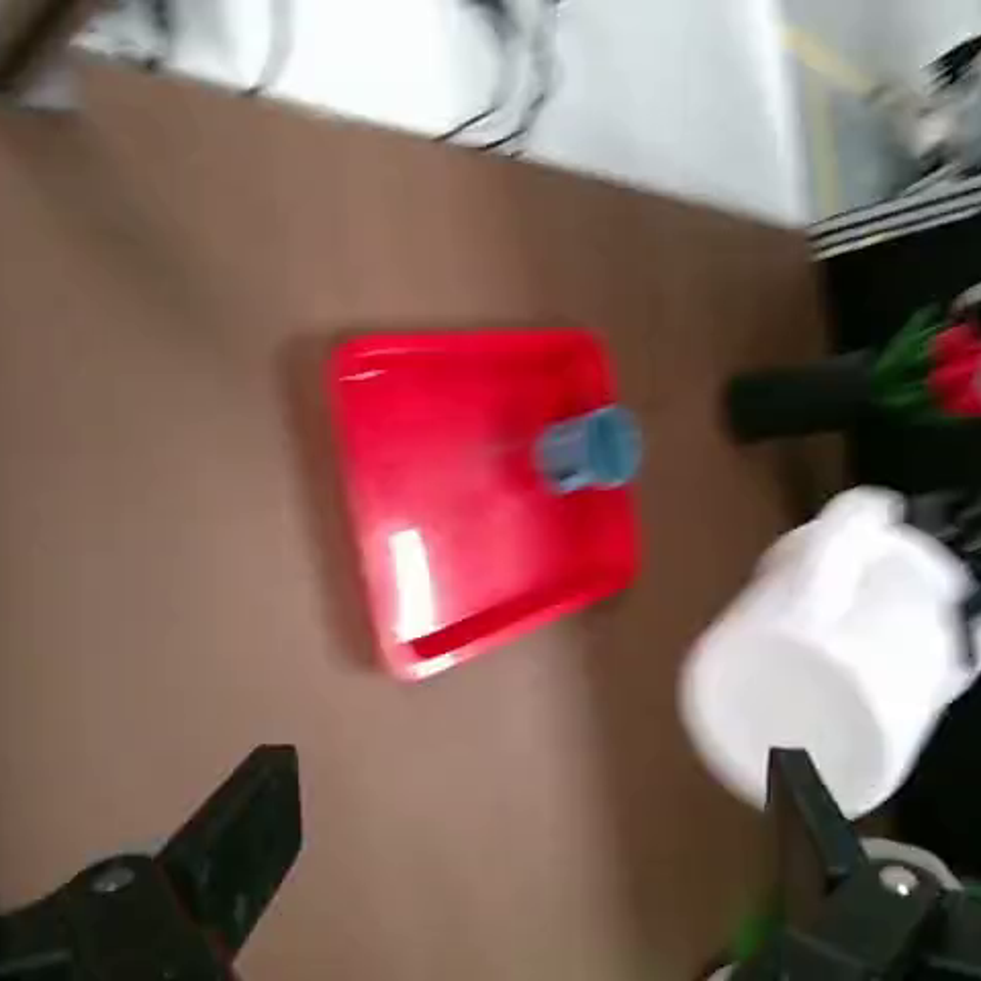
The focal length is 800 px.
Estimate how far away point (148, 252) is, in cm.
49.8
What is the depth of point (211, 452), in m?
0.520
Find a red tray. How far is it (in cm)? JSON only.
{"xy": [475, 552], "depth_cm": 69.8}
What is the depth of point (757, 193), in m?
1.199
